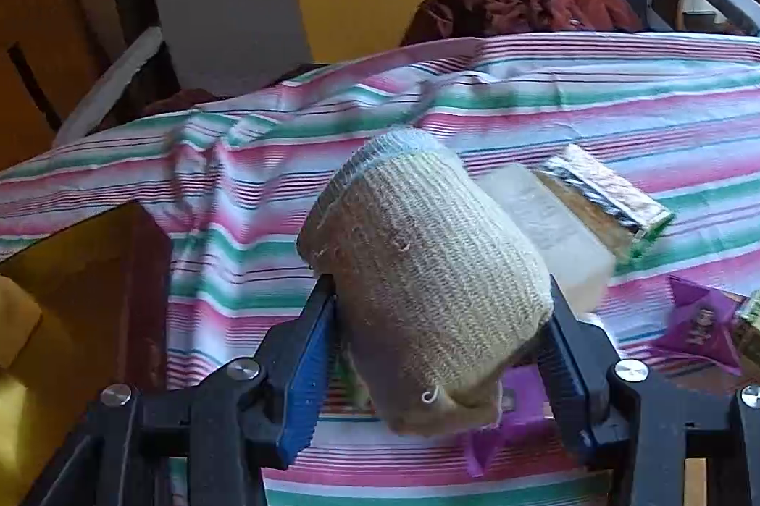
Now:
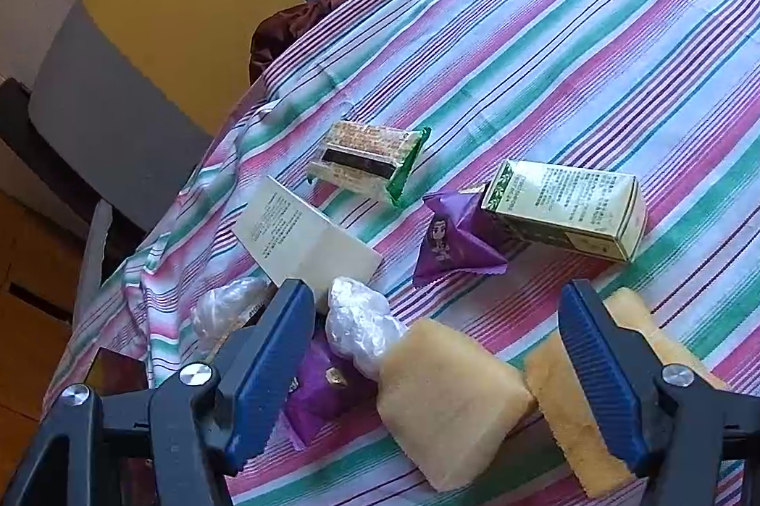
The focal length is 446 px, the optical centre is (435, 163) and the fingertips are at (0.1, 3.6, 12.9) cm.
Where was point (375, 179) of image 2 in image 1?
[620, 230]
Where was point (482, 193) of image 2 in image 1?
[738, 303]
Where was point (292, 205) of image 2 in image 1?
[561, 214]
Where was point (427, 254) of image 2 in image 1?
[681, 332]
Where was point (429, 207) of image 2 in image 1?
[671, 286]
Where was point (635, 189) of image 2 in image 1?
out of view
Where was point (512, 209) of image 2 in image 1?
out of view
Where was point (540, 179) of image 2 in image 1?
out of view
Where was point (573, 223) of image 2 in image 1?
out of view
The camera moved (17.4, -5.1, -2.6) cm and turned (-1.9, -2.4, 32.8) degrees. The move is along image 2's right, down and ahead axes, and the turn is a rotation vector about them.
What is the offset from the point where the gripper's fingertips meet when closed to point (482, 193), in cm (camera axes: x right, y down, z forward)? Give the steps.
Same point in image 1: (738, 303)
Lens distortion: too large to triangulate
Estimated depth ~ 22.5 cm
Right of the camera = (x - centre x) * depth / focal length = (482 - 435) * 22.5 / 446 = 2.4 cm
Down from the camera = (y - centre y) * depth / focal length = (193 - 163) * 22.5 / 446 = 1.5 cm
From the fingertips = (right, down, depth) - fingertips = (2.4, 1.5, 22.5) - (0.1, 3.6, 12.9) = (2.3, -2.1, 9.6) cm
Between the fingers? no
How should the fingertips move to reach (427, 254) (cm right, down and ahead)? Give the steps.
Same point in image 1: (681, 332)
Lens distortion: too large to triangulate
Estimated depth ~ 22.6 cm
Right of the camera = (x - centre x) * depth / focal length = (427 - 435) * 22.6 / 446 = -0.4 cm
Down from the camera = (y - centre y) * depth / focal length = (254 - 163) * 22.6 / 446 = 4.6 cm
From the fingertips = (right, down, depth) - fingertips = (-0.4, 4.6, 22.6) - (0.1, 3.6, 12.9) = (-0.5, 1.0, 9.7) cm
Between the fingers? no
